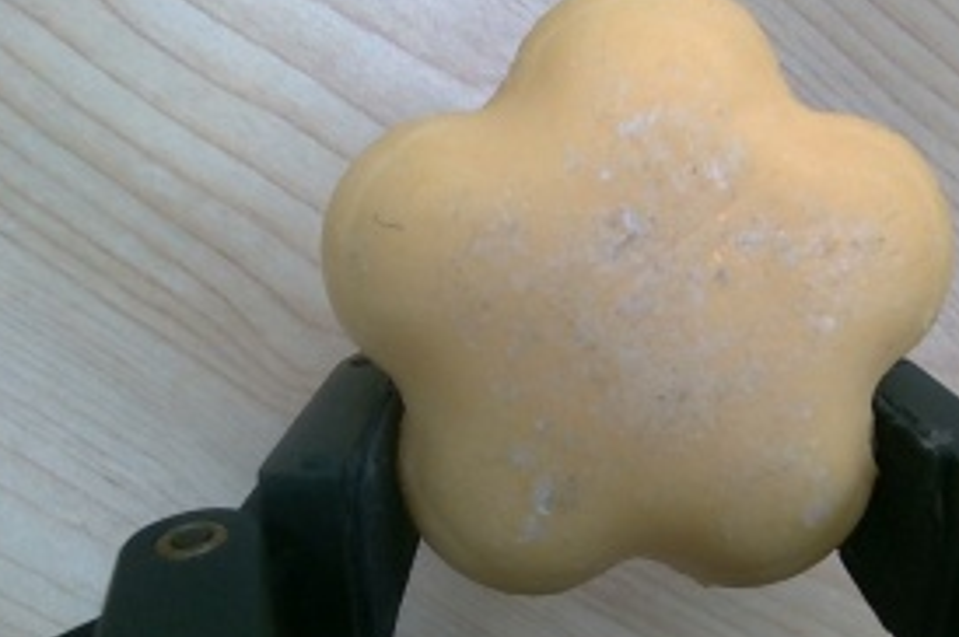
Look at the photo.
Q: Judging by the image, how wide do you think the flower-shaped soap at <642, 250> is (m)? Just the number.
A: 0.056
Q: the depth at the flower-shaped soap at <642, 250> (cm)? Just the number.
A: 6.4
